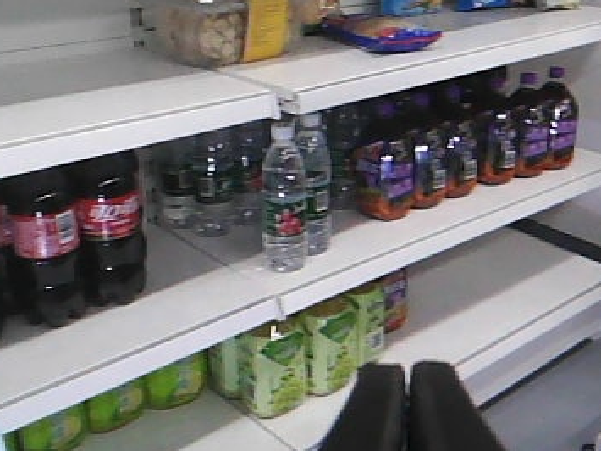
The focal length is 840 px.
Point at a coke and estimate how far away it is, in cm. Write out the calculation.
Pixel: (107, 189)
Opposite edges: (80, 230), (141, 226)
Span in the image = √((141 − 80)² + (230 − 226)²) = 61 px
True span ≈ 7.6 cm
Distance = focal length × true span / span in the image = 840 × 7.6 / 61 = 104.7 cm
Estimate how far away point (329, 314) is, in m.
1.327
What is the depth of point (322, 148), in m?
1.238
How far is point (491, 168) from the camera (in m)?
1.559
